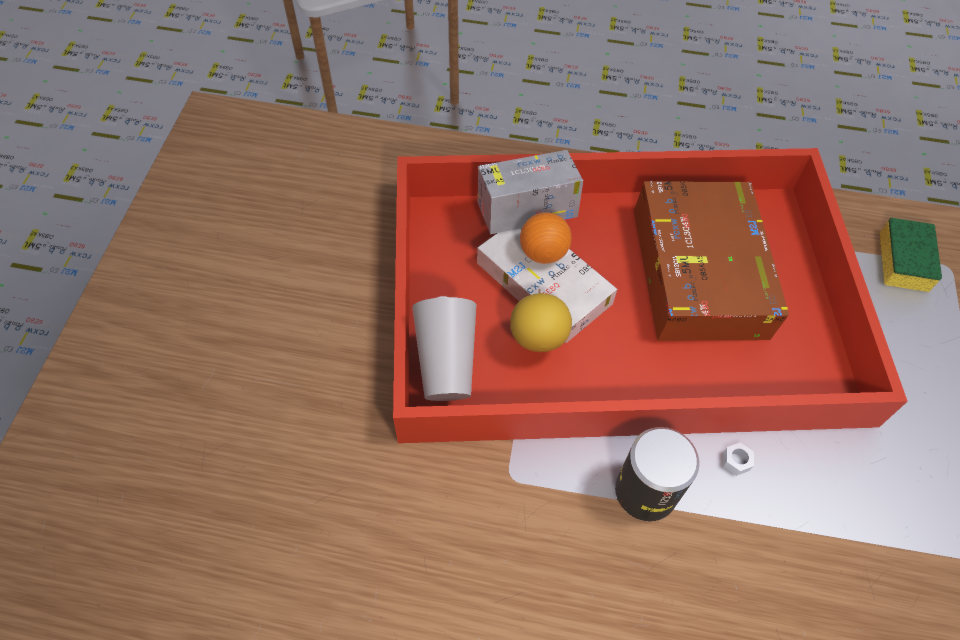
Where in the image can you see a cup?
[445, 346]

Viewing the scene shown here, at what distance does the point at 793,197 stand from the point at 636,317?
0.33m

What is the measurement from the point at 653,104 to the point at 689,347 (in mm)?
1613

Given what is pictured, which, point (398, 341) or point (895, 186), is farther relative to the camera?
point (895, 186)

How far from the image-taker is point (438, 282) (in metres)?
1.09

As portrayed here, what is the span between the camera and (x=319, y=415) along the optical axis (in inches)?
38.92

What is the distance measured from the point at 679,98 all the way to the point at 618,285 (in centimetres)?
159.5

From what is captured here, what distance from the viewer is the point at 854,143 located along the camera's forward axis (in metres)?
2.40

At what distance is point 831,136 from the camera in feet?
7.91

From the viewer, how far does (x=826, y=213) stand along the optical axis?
108.7 cm

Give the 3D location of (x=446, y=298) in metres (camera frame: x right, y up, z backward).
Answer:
(-0.039, 0.025, -0.926)

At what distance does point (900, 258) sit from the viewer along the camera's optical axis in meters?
1.08

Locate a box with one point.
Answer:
[528,190]

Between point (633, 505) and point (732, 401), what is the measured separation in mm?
168

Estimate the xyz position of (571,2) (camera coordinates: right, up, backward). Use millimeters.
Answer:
(314, 1089, -2720)

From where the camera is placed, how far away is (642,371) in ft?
3.36

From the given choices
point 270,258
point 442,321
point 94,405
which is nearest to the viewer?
point 442,321

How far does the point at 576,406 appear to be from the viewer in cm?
91.8

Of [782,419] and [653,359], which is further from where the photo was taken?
[653,359]
